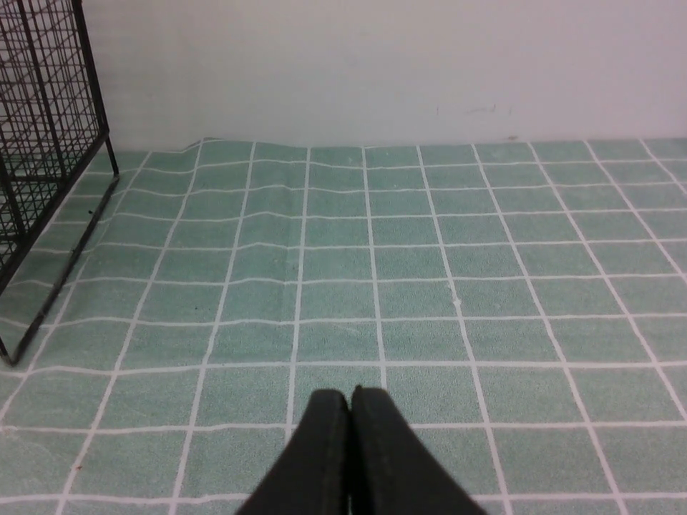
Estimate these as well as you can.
I'm trying to tell which is farther from the camera, the point at (363, 158) or the point at (381, 282).
(A) the point at (381, 282)
(B) the point at (363, 158)

B

Say the depth of the point at (85, 397).
(A) 679 mm
(B) 333 mm

B

Could you estimate how far the point at (549, 171) is from the camera?
(A) 348 mm
(B) 527 mm

B

